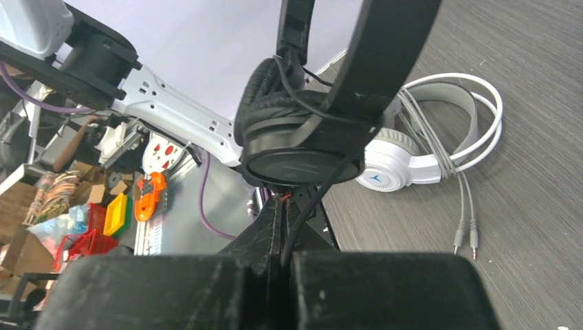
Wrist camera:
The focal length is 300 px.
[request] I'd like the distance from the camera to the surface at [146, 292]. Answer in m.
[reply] 0.032 metres.
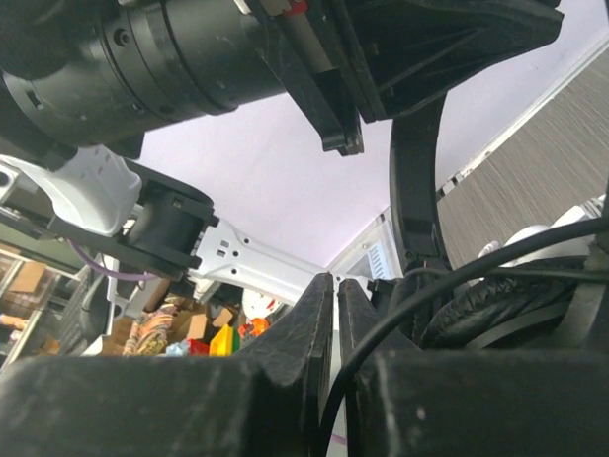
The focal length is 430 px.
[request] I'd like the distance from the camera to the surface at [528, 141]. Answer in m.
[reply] 0.584 metres.
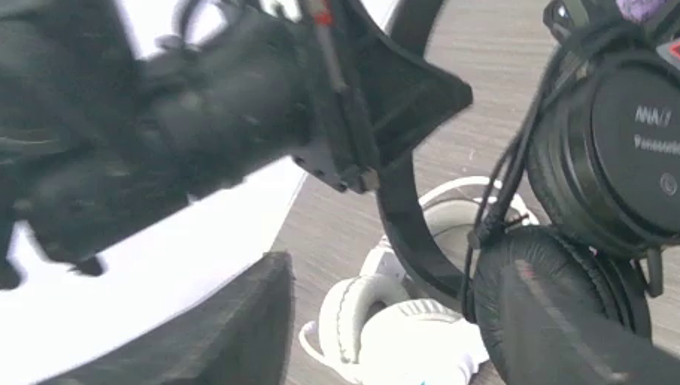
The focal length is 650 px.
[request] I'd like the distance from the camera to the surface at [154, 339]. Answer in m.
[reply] 0.100 metres.
